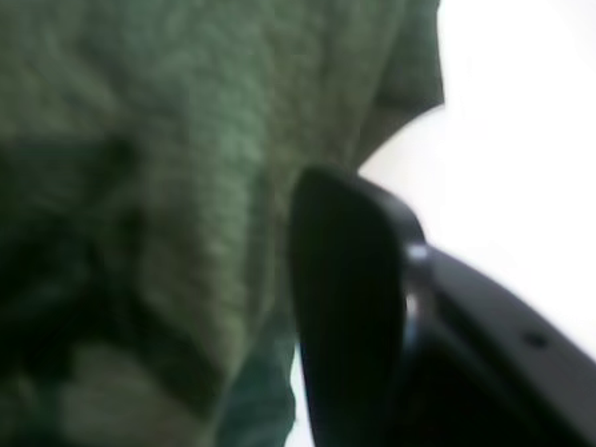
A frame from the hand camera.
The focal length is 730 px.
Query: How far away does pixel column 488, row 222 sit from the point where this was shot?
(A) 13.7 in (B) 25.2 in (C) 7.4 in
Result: (C)
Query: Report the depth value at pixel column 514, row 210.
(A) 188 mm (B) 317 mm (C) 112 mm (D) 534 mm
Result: (A)
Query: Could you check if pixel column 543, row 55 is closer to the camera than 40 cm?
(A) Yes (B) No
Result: (A)
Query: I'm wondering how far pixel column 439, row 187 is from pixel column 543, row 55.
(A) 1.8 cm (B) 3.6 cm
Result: (B)
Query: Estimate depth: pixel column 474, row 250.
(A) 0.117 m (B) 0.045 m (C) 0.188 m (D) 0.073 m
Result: (C)
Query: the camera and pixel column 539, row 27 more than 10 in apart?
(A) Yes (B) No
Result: (B)
